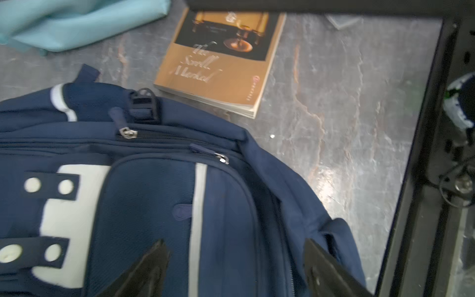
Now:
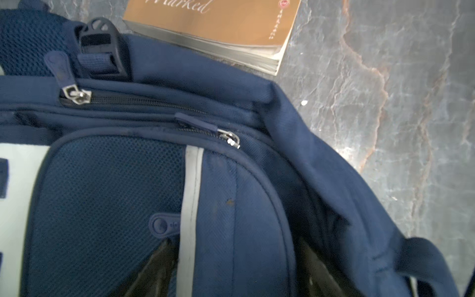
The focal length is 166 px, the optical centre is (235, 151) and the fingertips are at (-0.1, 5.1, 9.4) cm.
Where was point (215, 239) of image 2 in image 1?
[214, 218]
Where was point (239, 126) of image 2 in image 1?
[228, 151]
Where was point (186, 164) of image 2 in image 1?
[196, 174]
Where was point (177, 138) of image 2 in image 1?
[191, 159]
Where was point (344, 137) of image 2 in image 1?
[299, 158]
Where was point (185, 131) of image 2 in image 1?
[196, 155]
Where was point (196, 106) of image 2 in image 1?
[201, 139]
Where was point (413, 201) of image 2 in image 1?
[344, 199]
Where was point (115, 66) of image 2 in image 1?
[152, 116]
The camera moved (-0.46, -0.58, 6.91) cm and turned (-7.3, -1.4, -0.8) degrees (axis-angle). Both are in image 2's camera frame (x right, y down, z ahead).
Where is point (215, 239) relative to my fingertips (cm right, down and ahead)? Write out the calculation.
Same point in image 1: (214, 218)
Lens distortion: small
Corrected for the turn = (214, 218) rotated by (7.3, 1.4, 0.8) degrees = (218, 194)
Disparity in y = 194 − 239 = -45 px
Pixels from centre = 194 − 151 = 43 px
Depth = (focal length × move down − pixels from centre × move ahead) / disparity = (166 × (-0.58) − 43 × 6.91) / (-45) = (-96.28 − 297.13) / (-45) = -393.41 / (-45) = 8.7 cm
Right of the camera ≈ -1.1 cm
Down from the camera ≈ 4.3 cm
Offset = (right, down, depth) − fingertips = (-1.1, 4.3, 8.7) − (-0.1, 5.1, 9.4) = (-1.0, -0.8, -0.7) cm
Between the fingers? yes
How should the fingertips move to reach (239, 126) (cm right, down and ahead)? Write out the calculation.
Same point in image 1: (228, 151)
Lens distortion: small
Corrected for the turn = (228, 151) rotated by (7.3, 1.4, 0.8) degrees = (232, 130)
Disparity in x = 232 − 239 = -7 px, too small to triangulate
Depth by eye ≈ 9.9 cm
Right of the camera = (x − centre x) × depth / focal length = (239 − 235) × 9.9 / 166 = 0.2 cm
Down from the camera = (y − centre y) × depth / focal length = (126 − 151) × 9.9 / 166 = -1.5 cm
Offset = (right, down, depth) − fingertips = (0.2, -1.5, 9.9) − (-0.1, 5.1, 9.4) = (0.3, -6.6, 0.5) cm
Between the fingers? no
